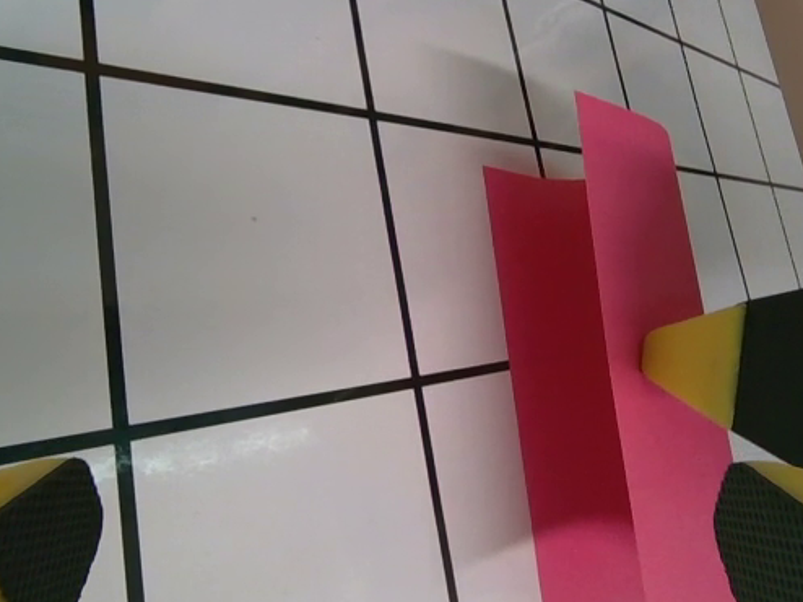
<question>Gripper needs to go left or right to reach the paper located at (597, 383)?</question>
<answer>Right.</answer>
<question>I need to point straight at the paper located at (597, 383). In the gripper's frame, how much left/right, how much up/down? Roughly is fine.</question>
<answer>Right by 9 cm / down by 11 cm.</answer>
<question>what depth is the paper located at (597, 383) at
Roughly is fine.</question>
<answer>Roughly 29 cm.</answer>
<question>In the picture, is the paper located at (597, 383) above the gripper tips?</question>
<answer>Yes.</answer>
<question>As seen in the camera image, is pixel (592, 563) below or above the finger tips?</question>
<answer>Below.</answer>
